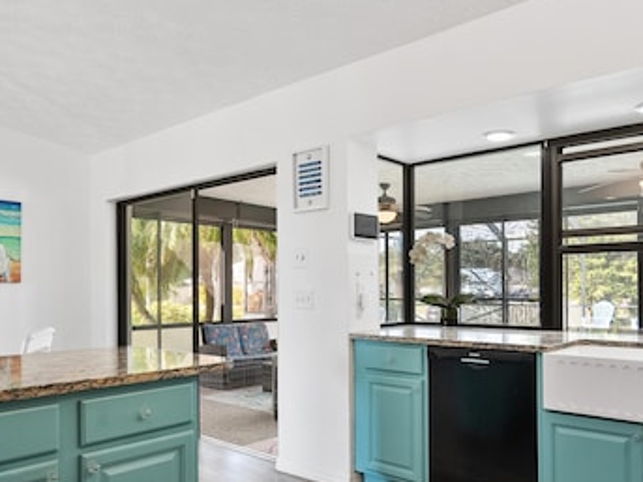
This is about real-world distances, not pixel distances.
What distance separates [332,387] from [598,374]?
157 cm

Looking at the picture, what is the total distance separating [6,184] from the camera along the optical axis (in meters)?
5.06

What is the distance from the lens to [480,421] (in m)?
2.59

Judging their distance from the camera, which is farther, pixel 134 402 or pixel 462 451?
pixel 462 451

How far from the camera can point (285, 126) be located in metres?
3.61

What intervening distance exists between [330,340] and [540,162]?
1.66 metres

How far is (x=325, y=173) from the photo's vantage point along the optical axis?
3.31m

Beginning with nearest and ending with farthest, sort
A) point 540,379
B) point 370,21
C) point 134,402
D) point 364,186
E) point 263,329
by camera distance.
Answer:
1. point 134,402
2. point 540,379
3. point 370,21
4. point 364,186
5. point 263,329

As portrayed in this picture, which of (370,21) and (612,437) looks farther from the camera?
(370,21)

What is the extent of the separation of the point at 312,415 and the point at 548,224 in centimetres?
183

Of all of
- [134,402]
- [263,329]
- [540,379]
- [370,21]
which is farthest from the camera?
[263,329]

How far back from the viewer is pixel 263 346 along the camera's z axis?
687cm

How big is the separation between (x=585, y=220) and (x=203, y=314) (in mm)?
4784

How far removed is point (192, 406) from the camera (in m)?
1.97

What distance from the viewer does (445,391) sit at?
2.76 m

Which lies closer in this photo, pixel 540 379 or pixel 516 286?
pixel 540 379

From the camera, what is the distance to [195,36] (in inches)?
126

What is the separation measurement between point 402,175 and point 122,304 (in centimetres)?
293

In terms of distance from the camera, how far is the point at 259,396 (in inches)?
232

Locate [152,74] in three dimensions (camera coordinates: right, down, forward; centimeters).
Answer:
(-100, -101, 369)

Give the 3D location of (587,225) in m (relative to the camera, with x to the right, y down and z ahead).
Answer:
(1.53, -0.09, 3.03)

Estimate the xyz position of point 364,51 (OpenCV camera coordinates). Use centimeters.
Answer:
(25, -102, 311)

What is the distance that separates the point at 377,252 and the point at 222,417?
2502mm
